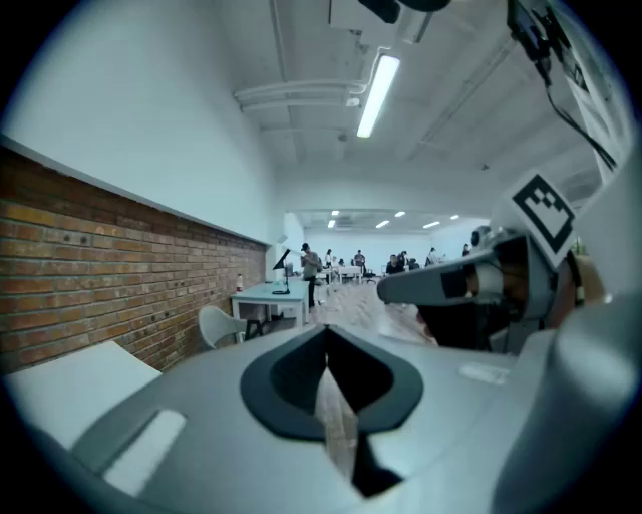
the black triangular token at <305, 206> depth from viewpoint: can't see any black triangular token
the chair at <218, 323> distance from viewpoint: 1.0 metres
